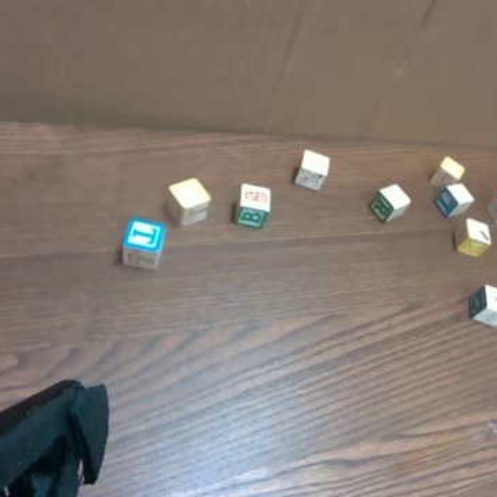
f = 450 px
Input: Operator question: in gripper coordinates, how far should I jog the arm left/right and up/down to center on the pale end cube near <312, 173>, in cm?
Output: right: 0.7 and down: 7.5
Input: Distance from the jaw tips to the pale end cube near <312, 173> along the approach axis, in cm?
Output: 42.6
